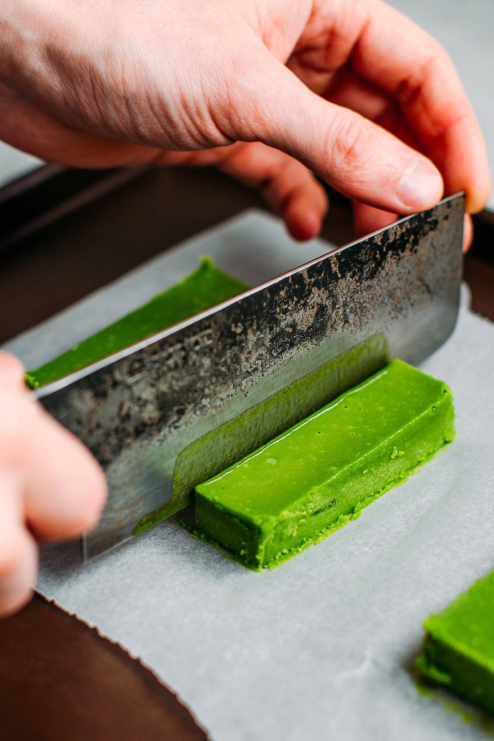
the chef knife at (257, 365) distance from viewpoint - 360 mm.
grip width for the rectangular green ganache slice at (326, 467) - 37 mm.
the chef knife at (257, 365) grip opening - 46 mm.
